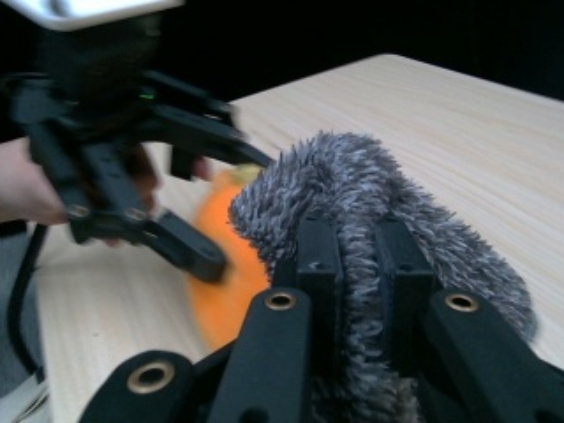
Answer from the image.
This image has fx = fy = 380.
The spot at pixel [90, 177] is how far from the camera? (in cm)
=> Roughly 19.1 centimetres from the viewpoint.
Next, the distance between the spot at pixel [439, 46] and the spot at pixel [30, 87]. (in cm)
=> 132.9 centimetres or so.
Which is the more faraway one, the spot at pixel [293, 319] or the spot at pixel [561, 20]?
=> The spot at pixel [561, 20] is the more distant one.
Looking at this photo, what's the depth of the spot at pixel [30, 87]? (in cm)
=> About 19.2 centimetres.
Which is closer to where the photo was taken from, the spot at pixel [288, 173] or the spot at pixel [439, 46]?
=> the spot at pixel [288, 173]
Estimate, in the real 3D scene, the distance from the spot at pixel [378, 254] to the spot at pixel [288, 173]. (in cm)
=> Somewhere around 5.2 centimetres.
